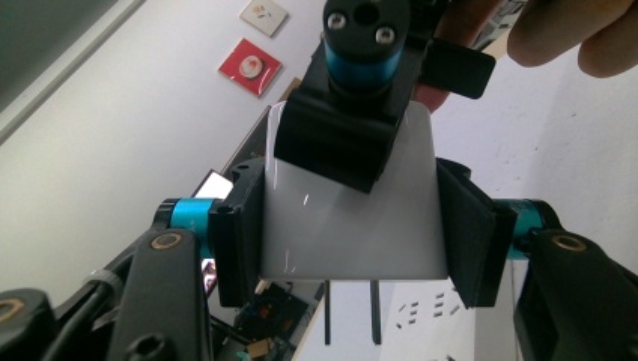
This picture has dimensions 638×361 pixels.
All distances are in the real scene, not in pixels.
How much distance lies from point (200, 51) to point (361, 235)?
3716 mm

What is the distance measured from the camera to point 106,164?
3.00m

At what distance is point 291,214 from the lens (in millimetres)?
82

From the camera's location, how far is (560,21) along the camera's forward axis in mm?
101

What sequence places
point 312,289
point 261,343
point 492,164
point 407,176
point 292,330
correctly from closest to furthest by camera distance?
1. point 407,176
2. point 492,164
3. point 312,289
4. point 261,343
5. point 292,330

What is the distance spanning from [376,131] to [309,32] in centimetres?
391.2

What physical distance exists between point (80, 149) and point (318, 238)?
3.64m

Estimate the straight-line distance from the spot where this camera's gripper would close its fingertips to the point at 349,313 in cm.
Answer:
31.2

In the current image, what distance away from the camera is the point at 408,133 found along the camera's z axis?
0.09m

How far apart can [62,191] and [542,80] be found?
361.6 cm

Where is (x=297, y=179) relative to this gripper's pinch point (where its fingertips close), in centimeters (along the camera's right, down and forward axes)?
(-1.5, -0.8, -2.7)

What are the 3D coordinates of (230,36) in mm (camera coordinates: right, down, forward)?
(-928, -1507, 3415)

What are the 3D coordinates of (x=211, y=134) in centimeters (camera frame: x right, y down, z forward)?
(-107.4, -45.5, 324.8)

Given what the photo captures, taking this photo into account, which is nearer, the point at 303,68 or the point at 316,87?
the point at 316,87

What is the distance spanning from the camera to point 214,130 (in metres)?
3.26

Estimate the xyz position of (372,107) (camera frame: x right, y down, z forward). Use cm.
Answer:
(1.5, -2.0, 9.2)

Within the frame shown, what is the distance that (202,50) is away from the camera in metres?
3.33

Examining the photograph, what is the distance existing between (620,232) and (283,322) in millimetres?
2836

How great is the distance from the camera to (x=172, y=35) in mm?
3282

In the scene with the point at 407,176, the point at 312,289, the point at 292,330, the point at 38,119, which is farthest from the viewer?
the point at 38,119

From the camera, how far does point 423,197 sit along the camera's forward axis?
0.08m

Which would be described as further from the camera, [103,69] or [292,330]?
[103,69]

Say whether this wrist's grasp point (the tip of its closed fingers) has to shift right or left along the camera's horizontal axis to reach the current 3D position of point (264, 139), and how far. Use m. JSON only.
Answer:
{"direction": "left", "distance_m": 0.337}

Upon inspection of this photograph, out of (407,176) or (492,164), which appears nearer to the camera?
(407,176)

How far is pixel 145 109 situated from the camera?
10.302ft

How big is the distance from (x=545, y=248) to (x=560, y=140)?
0.731 ft

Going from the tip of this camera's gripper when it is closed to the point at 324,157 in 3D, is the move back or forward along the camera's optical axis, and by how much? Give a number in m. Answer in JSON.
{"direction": "back", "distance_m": 0.023}
